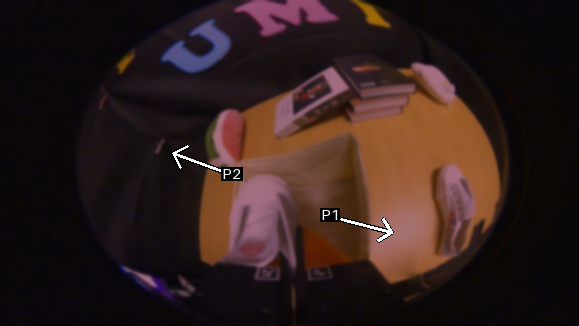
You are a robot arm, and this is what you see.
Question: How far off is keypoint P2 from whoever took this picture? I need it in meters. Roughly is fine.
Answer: Around 0.76 m

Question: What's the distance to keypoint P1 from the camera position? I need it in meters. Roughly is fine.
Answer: Around 0.24 m

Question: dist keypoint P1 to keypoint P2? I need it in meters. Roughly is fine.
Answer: Around 1.18 m

